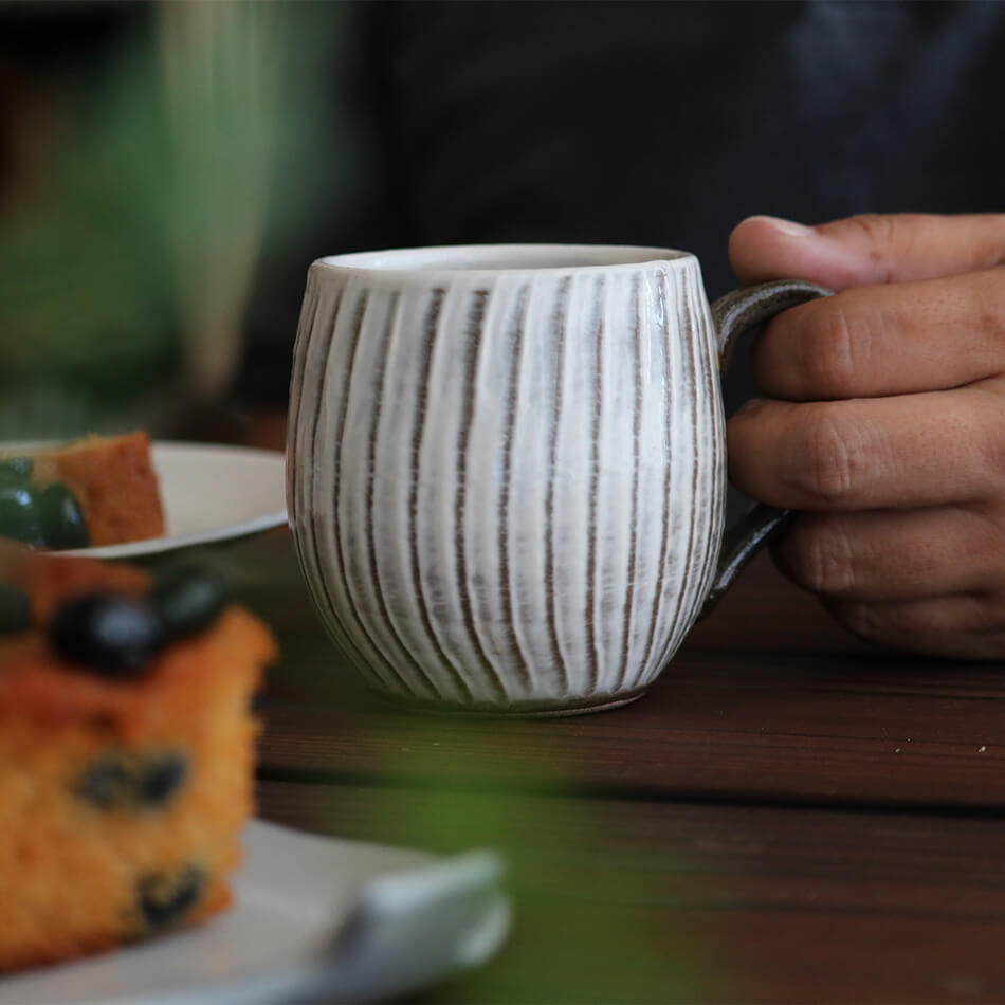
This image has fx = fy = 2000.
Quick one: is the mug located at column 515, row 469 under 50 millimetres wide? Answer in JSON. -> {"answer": false}
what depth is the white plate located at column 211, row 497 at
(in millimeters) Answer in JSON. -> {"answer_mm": 535}
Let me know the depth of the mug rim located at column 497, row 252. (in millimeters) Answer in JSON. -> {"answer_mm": 413}
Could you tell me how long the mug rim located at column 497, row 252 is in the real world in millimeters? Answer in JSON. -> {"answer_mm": 77}
